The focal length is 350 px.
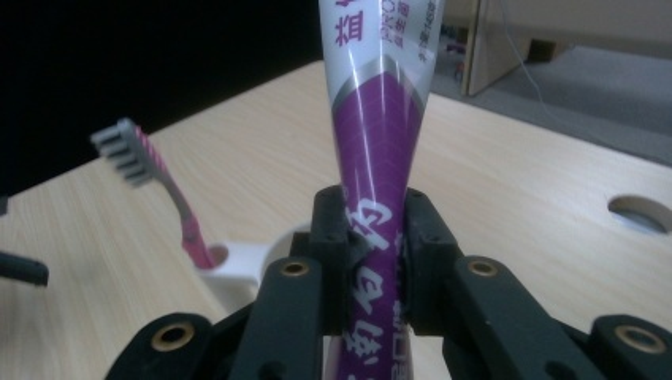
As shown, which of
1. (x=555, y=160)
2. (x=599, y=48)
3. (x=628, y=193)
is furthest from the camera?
(x=599, y=48)

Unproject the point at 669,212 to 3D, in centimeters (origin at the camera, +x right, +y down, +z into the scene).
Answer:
(29.8, 2.1, 30.6)

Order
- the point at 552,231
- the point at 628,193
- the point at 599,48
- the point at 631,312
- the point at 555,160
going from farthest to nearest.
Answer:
the point at 599,48, the point at 555,160, the point at 628,193, the point at 552,231, the point at 631,312

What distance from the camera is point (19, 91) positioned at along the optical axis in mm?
492

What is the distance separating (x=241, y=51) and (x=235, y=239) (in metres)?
0.450

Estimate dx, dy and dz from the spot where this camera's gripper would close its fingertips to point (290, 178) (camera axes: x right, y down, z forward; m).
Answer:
(-0.061, -0.020, 0.292)

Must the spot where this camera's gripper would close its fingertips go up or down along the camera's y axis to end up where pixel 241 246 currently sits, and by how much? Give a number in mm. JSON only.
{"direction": "down", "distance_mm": 27}

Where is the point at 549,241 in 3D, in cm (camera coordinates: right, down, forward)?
(18.5, 4.5, 29.6)

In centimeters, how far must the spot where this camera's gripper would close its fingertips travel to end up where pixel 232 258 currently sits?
11.5

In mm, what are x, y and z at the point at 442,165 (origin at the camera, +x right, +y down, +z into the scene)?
(121, -27, 389)

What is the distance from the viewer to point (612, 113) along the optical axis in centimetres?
156.8

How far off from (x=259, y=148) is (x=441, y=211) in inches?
9.91

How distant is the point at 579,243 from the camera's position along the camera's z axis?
29.1cm

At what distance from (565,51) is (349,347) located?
102.73 inches

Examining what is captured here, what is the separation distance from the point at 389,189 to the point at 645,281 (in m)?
0.290

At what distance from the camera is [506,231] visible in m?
0.309

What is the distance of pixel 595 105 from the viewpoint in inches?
64.09

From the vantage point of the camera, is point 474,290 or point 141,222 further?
point 141,222

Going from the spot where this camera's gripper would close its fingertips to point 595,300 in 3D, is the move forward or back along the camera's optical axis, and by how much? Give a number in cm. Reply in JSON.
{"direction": "forward", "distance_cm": 14.0}

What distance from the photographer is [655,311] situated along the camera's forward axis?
0.794 ft

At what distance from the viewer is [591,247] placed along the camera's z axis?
0.286 metres

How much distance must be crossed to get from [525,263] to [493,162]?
136mm

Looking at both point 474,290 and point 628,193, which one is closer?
point 474,290

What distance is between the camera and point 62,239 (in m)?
0.373

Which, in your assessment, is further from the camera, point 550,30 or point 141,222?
point 550,30

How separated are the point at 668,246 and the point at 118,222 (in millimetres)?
524

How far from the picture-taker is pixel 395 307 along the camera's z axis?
8.2 cm
